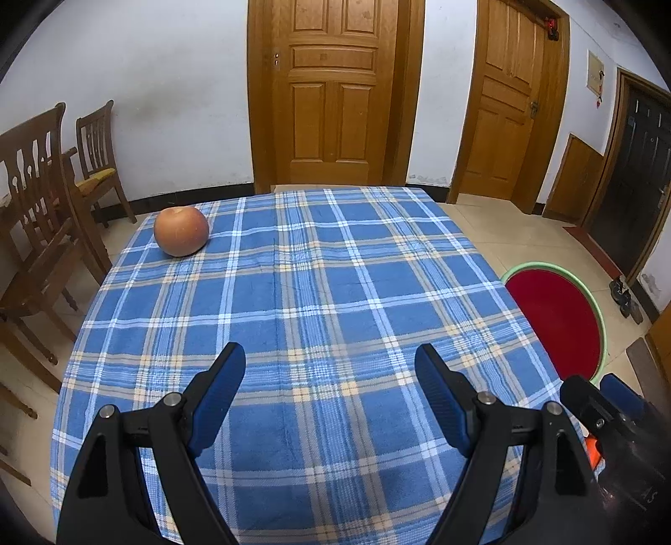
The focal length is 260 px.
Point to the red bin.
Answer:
(562, 318)

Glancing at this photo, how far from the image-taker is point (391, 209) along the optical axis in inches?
15.88

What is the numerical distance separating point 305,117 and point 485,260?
1.589 meters

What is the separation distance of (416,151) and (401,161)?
120mm

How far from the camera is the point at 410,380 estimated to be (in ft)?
0.657

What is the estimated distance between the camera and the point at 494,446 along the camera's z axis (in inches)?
1.88

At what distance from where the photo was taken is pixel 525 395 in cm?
17.7

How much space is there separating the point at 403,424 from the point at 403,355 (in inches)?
2.56

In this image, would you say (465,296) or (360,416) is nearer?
(360,416)

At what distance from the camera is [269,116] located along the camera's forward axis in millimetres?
1386

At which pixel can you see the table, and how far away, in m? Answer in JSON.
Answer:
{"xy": [318, 293], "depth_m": 0.270}

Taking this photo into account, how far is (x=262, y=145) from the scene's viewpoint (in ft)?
4.581

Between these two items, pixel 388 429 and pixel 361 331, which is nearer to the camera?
pixel 388 429

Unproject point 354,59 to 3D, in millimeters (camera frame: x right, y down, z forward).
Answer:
(136, -1374, 1192)

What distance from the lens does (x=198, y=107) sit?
111.4 cm

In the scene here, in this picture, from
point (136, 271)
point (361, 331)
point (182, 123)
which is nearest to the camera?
point (361, 331)

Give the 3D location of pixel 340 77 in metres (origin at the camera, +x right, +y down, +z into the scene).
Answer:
(0.052, -1.271, 1.280)

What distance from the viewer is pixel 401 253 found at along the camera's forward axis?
32.3 centimetres

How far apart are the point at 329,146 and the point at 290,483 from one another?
1811 mm
